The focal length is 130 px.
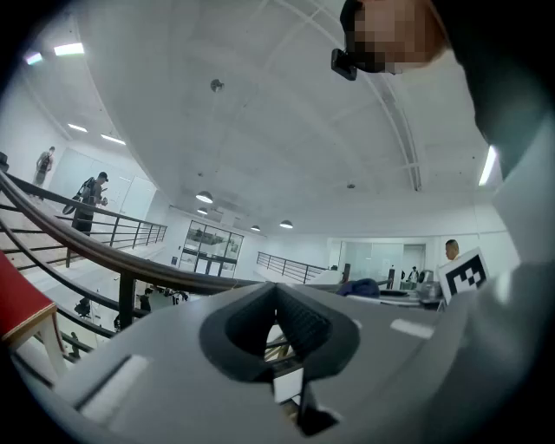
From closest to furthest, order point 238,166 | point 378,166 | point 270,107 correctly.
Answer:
point 270,107 < point 378,166 < point 238,166

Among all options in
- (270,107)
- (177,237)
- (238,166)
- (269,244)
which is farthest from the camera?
(269,244)

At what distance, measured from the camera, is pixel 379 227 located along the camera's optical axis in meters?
3.563

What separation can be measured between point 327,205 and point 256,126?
3.642 m

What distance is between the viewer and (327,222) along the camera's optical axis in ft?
15.780

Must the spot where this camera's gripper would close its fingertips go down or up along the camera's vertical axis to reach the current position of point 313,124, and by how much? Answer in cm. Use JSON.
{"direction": "up", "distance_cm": 184.7}

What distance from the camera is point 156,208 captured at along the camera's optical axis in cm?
392.4

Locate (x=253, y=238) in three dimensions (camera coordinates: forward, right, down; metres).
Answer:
(8.463, -1.449, 1.058)

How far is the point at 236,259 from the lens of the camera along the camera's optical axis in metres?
8.044

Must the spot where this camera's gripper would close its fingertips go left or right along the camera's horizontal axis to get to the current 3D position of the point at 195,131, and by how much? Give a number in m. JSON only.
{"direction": "left", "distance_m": 1.992}

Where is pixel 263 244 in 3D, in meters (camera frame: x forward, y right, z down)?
(8.624, -0.844, 1.538)

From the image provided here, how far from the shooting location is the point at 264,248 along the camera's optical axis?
832.0 centimetres

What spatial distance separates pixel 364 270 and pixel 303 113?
5.892 meters

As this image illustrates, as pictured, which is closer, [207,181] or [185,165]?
[185,165]

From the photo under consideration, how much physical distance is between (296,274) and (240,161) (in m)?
4.759

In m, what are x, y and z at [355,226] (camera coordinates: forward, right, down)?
(4.054, 2.700, 0.167)

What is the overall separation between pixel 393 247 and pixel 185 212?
31.523 ft

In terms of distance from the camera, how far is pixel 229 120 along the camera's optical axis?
225.8 cm

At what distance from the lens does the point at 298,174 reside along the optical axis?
362.0 cm

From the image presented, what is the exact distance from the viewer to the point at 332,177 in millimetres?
3381

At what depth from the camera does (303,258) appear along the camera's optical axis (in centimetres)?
575.1

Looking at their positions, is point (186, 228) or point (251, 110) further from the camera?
point (186, 228)

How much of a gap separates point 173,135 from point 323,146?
3.534 m

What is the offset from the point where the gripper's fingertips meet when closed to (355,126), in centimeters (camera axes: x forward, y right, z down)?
(171.1, 140.8, -175.0)

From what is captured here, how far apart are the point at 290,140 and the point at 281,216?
14.511ft

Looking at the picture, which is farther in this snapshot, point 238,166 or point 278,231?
point 278,231

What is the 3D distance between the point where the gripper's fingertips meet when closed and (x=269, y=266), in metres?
7.309
